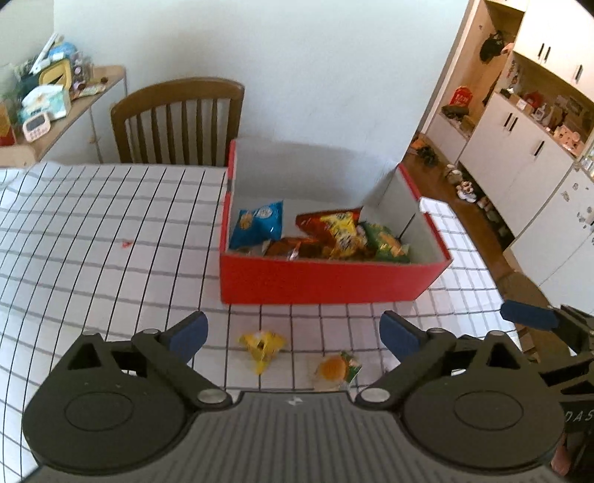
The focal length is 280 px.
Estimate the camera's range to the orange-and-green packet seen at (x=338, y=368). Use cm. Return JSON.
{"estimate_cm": 27.9}
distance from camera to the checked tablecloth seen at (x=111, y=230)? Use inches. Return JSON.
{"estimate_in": 14.4}
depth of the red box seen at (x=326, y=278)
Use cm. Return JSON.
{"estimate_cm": 29.7}
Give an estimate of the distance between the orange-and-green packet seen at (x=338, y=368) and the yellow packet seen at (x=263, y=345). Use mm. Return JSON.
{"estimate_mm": 85}
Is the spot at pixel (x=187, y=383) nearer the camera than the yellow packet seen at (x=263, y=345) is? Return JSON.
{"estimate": true}
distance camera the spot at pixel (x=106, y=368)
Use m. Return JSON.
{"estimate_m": 0.062}
